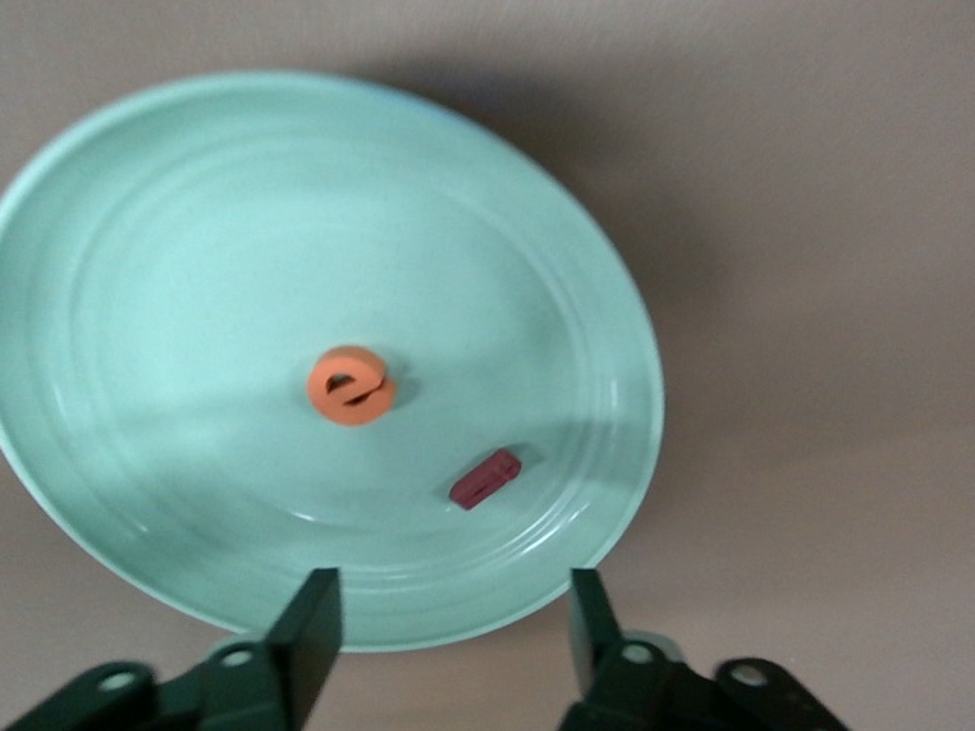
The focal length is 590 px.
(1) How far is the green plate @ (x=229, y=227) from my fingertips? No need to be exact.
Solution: 0.12 m
